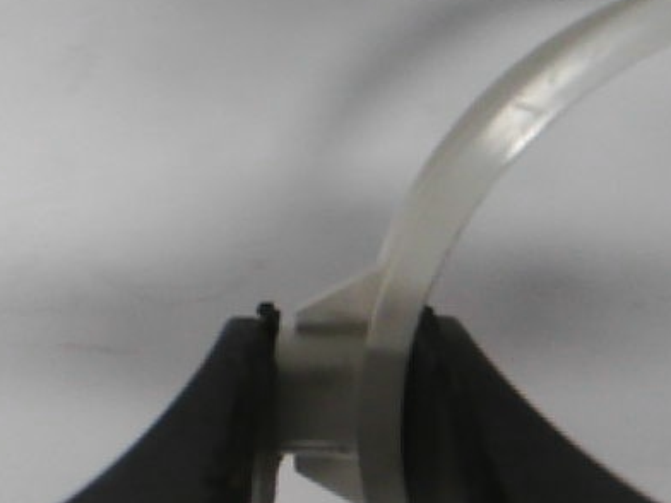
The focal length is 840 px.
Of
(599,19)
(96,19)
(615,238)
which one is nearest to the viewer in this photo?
(599,19)

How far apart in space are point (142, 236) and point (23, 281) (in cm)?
2.7

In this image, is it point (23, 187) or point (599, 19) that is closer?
point (599, 19)

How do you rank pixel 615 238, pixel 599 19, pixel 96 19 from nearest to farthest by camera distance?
pixel 599 19
pixel 96 19
pixel 615 238

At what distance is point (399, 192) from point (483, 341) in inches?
1.59

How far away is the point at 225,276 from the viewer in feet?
0.606

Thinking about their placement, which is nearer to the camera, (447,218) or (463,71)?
(447,218)

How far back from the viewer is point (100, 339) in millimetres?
186

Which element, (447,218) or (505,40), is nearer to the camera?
(447,218)

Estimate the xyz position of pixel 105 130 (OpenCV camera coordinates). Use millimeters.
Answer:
(-48, -25, 174)

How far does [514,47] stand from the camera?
0.177m

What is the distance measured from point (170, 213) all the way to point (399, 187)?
0.164ft

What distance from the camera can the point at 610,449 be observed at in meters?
0.205

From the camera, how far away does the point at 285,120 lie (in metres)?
0.177

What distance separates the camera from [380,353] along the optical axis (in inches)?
4.67

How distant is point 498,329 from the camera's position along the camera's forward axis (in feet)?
0.636

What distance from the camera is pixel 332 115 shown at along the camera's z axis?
17.7 centimetres

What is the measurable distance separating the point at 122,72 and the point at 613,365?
0.129m

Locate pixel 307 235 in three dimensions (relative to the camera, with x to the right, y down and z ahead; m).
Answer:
(-0.006, -0.004, 0.184)

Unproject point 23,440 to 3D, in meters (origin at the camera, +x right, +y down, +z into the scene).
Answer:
(-0.069, 0.041, 0.190)

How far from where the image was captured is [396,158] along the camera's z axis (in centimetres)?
18.1

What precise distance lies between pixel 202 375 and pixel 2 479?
0.110 meters

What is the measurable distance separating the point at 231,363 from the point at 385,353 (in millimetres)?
23
